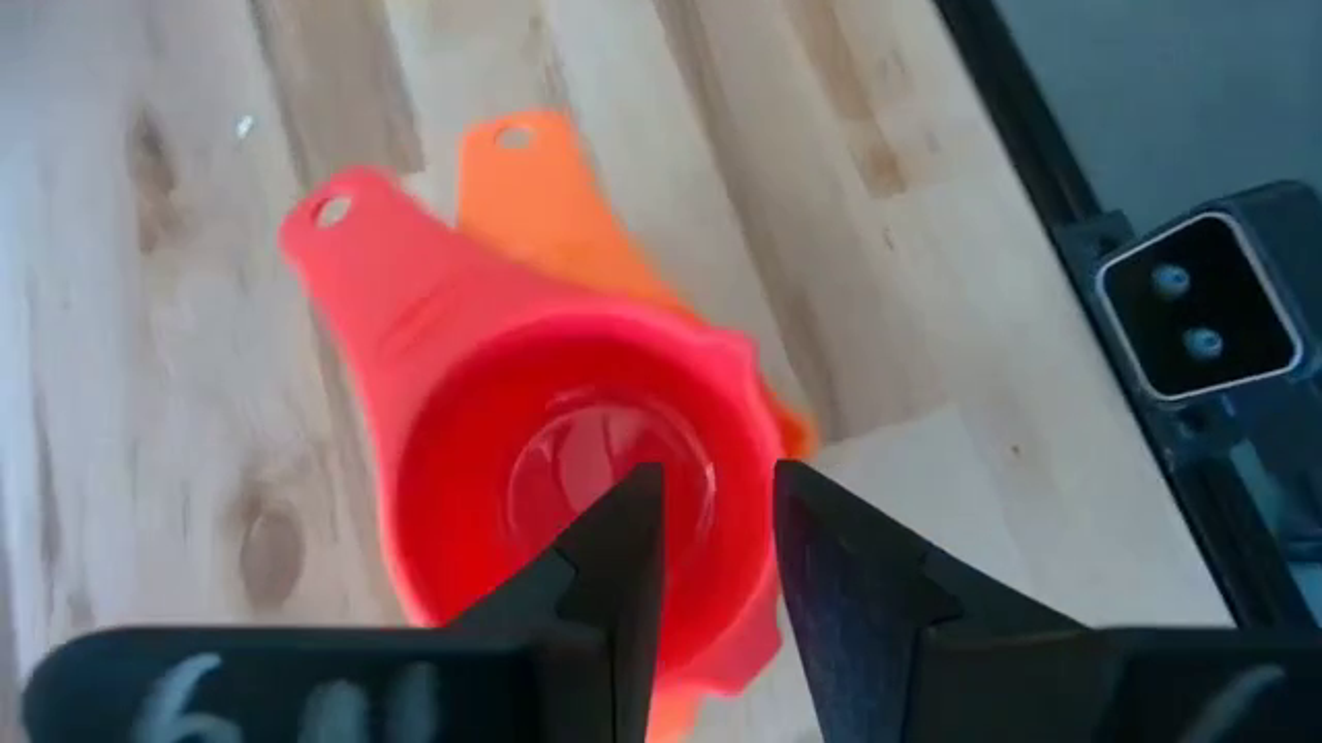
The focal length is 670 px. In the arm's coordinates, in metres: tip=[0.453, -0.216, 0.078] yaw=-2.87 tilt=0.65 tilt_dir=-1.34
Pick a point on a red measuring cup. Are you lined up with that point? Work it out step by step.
Red measuring cup: pixel (540, 382)
Spot straight below the gripper: (699, 525)
Error right in the picture: about -0.038 m
Error up in the picture: about 0.031 m
Picture right, in the arm's axes = (cos(yaw), sin(yaw)) = (cos(-2.87), sin(-2.87)) = (-0.963, -0.268)
Picture up, in the arm's axes = (-sin(yaw), cos(yaw)) = (0.268, -0.963)
Move = error right * picture right + error up * picture up = -0.038 * (-0.963, -0.268) + 0.031 * (0.268, -0.963) = (0.045, -0.020) m
Target = tip + move = (0.453, -0.216) + (0.045, -0.020) = (0.498, -0.236) m
Length of the move = sqrt(0.045^2 + (-0.020)^2) = 0.049 m
Lined up (within 0.02 m)? 0.049 >= 0.02, so no
